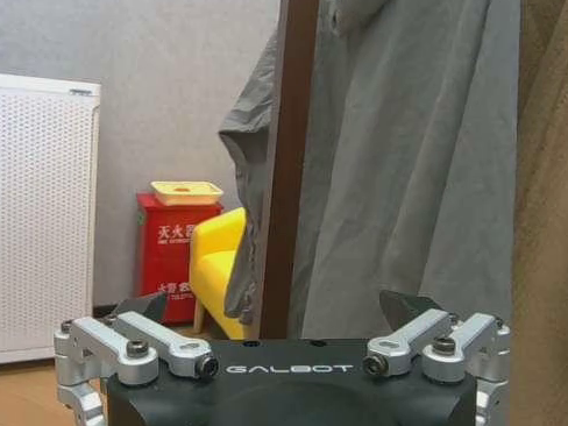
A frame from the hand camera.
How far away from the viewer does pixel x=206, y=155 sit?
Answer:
Close to 2.054 meters.
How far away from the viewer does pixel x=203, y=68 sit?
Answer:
Close to 1.959 meters.
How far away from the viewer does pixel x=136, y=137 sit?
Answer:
Close to 1.889 meters.
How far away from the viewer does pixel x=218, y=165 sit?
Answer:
Close to 2.079 meters.
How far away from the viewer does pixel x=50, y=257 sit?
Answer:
Close to 1.466 meters.
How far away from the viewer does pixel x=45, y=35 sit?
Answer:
Close to 1.634 meters.
